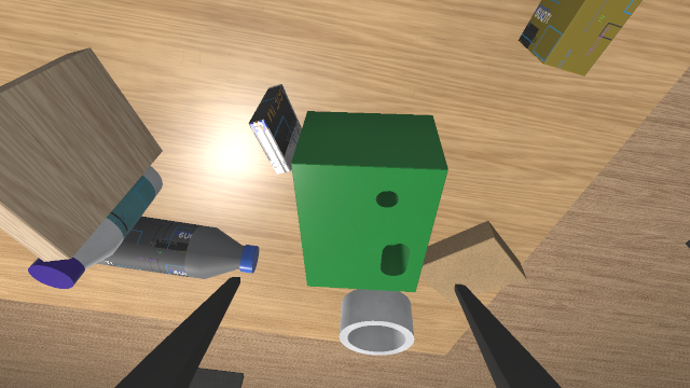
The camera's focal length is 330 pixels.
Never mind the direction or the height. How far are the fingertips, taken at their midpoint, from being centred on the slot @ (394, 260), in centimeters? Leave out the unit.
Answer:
9.4
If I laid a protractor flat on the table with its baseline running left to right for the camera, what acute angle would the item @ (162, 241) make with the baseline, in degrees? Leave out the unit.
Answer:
9
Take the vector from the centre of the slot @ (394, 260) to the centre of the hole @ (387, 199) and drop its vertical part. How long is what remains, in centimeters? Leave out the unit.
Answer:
7.0
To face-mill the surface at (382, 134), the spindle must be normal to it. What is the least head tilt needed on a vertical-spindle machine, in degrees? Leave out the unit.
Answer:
90
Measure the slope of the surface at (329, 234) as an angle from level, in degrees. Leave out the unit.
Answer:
0
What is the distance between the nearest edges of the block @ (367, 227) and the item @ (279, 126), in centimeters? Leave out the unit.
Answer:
0.5
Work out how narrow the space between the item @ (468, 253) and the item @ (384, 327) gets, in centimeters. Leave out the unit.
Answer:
5.5
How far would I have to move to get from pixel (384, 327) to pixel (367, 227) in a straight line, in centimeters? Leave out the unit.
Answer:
28.5
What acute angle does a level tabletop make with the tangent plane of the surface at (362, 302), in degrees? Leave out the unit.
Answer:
90
